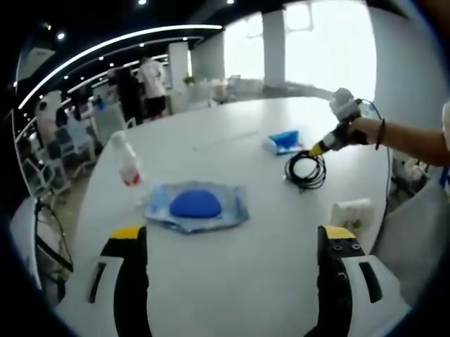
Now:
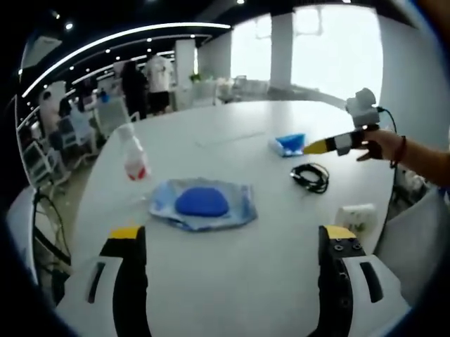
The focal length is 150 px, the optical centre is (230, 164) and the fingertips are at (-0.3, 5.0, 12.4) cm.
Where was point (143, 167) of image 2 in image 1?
[136, 173]
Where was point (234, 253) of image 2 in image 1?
[229, 253]
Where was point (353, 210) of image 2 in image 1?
[349, 205]
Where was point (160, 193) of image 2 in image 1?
[155, 197]
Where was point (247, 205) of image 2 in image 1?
[240, 205]
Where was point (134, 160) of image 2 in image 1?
[128, 167]
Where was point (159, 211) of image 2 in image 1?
[154, 215]
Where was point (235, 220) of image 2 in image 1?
[229, 221]
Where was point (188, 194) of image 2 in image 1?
[182, 197]
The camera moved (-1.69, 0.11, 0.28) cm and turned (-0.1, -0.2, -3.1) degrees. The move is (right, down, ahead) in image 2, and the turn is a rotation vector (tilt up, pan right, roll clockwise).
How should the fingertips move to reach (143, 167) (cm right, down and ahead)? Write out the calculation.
Same point in image 1: (136, 173)
Lens distortion: too large to triangulate
Estimated depth ~ 26.3 cm
Right of the camera ~ -17.6 cm
Down from the camera ~ 0.5 cm
Offset = (right, down, depth) - fingertips = (-17.6, 0.5, 26.3) - (-0.3, 5.0, 12.4) = (-17.3, -4.5, 13.9) cm
Is that point where the fingertips would close? no
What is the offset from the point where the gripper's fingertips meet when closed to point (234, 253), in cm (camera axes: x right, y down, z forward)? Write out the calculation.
Same point in image 1: (229, 253)
Lens distortion: too large to triangulate
Estimated depth ~ 21.4 cm
Right of the camera ~ 0.6 cm
Down from the camera ~ 14.4 cm
Offset = (right, down, depth) - fingertips = (0.6, 14.4, 21.4) - (-0.3, 5.0, 12.4) = (0.9, 9.4, 9.0) cm
Is that point where the fingertips would close? no
